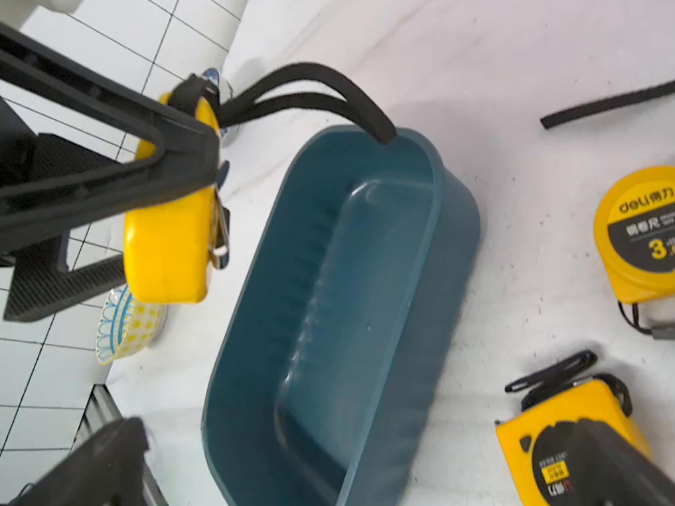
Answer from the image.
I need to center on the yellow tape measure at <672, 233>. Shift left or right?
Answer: My answer: right.
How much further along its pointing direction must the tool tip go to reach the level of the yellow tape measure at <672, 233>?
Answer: Close to 104 mm.
